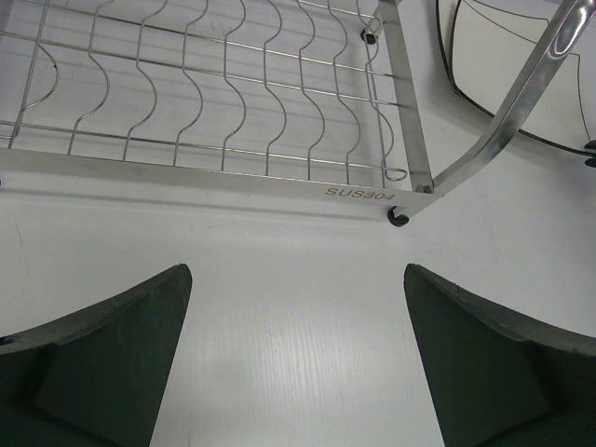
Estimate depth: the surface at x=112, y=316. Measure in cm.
9.1 cm or so.
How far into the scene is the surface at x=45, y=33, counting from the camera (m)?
The camera is 0.357 m from the surface at x=45, y=33.
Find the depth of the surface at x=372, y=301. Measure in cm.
Roughly 35.7 cm from the viewpoint.
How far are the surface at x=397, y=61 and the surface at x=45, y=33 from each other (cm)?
The distance is about 35.9 cm.
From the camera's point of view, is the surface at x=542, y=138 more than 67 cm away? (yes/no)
no
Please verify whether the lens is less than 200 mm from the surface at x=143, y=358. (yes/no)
yes
